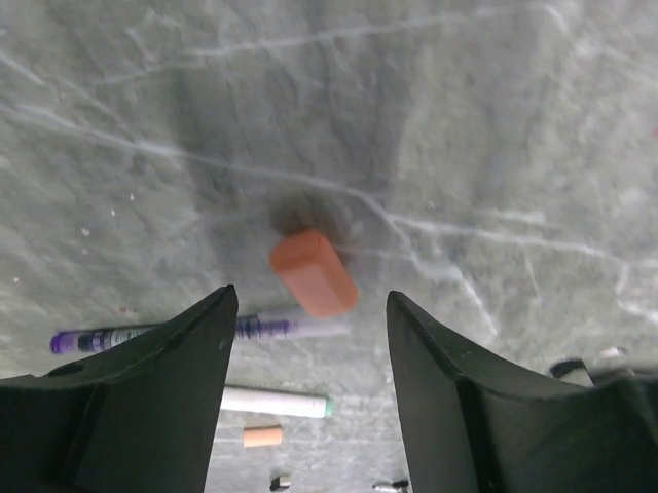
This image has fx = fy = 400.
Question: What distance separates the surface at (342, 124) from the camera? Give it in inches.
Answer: Estimated at 4.8 inches.

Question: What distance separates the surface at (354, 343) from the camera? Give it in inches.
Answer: About 9.0 inches.

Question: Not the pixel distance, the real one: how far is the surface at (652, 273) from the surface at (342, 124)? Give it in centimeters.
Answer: About 19.1 centimeters.

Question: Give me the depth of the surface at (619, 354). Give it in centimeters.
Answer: Looks like 28.8 centimeters.

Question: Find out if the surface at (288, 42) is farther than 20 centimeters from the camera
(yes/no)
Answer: No.

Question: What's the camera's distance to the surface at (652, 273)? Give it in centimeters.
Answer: It's about 20.6 centimeters away.

